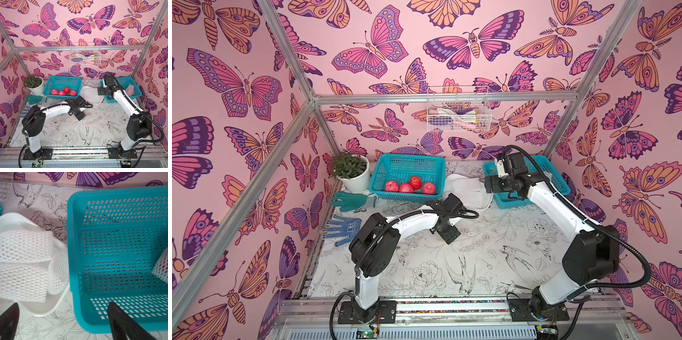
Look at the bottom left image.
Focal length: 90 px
Operator: depth of the white tub at pixel 41,310
Robot: 8 inches
Operator: From the camera's point of view, is the spot at 43,184 or the spot at 105,328 farther away?
Robot: the spot at 43,184
Operator: Which lies at a shorter distance from the camera: the spot at 92,259 or the spot at 34,294?
Robot: the spot at 34,294
